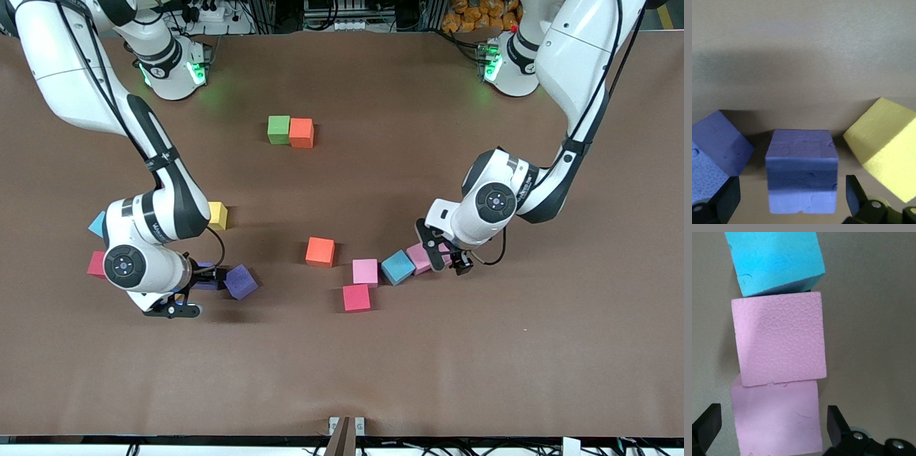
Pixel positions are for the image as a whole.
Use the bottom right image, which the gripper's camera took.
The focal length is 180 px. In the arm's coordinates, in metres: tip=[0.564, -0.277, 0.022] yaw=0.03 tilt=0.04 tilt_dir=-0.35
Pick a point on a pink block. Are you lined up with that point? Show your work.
Pink block: at (775, 420)
Going straight down, the gripper lands at: (774, 414)
Gap right in the image ≈ 0.001 m
Gap up in the image ≈ 0.011 m, after correcting for the viewing angle (in raw pixels, the point is below the landing spot)
Image right, in the arm's axes = (cos(yaw), sin(yaw)) = (cos(0.03), sin(0.03)) = (1.000, 0.030)
Image up, in the arm's axes = (-sin(yaw), cos(yaw)) = (-0.030, 1.000)
Move = gap right * image right + gap up * image up = 0.001 * (1.000, 0.030) + 0.011 * (-0.030, 1.000) = (0.001, 0.011) m
Goal = tip + move = (0.564, -0.277) + (0.001, 0.011) = (0.565, -0.266) m
Length of the move = sqrt(0.001^2 + 0.011^2) = 0.011 m
Lined up (within 0.02 m)? 0.011 < 0.02, so yes
